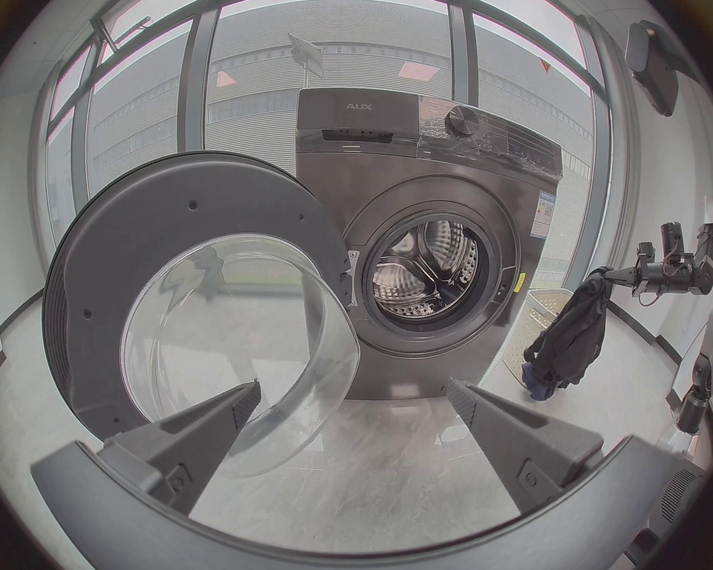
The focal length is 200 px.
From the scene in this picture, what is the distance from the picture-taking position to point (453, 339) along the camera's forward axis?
52.4cm

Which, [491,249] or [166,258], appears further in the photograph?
[491,249]

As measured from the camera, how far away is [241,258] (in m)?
0.184

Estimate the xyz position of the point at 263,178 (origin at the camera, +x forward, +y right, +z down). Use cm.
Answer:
(18.2, -9.6, -11.0)

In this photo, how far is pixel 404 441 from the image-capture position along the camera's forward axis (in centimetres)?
52.1

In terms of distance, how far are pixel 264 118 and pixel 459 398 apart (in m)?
1.324

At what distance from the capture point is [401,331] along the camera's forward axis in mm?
503

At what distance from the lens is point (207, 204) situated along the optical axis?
14.5 cm

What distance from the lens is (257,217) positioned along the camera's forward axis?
0.634ft

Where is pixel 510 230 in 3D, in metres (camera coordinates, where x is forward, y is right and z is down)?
(0.380, 0.346, -0.121)

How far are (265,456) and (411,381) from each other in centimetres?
49.2

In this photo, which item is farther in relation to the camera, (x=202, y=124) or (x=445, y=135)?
(x=202, y=124)

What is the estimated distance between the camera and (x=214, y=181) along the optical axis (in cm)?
14.3

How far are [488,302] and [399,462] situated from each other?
20.14 inches

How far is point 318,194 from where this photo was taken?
346 millimetres

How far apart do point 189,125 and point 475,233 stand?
4.532 ft

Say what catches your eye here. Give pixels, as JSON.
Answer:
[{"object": "open door", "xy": [194, 312]}]

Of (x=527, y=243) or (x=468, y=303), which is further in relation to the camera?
(x=468, y=303)
